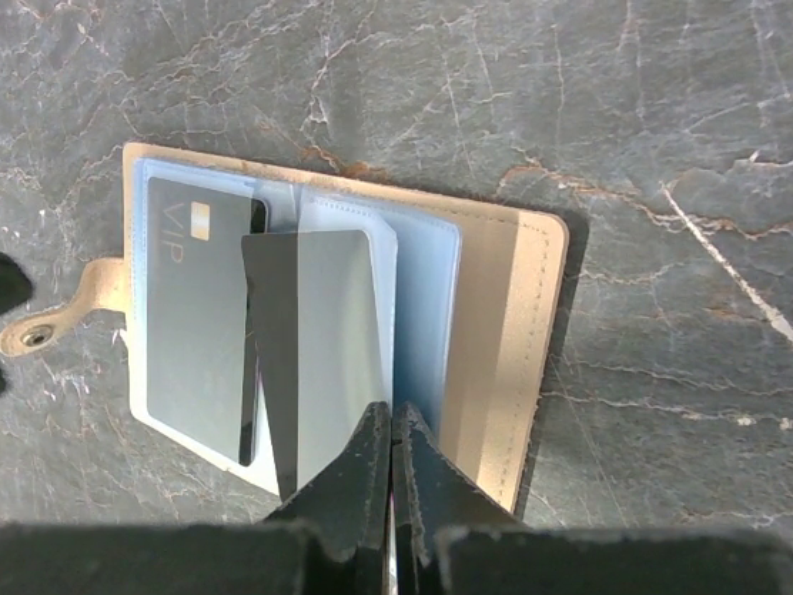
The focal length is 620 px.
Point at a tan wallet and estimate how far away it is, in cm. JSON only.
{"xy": [514, 238], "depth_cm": 14.1}
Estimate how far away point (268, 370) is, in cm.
18.4
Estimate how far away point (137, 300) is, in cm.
21.8
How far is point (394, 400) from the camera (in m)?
0.16
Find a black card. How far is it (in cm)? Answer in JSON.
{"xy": [203, 220], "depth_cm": 19.0}
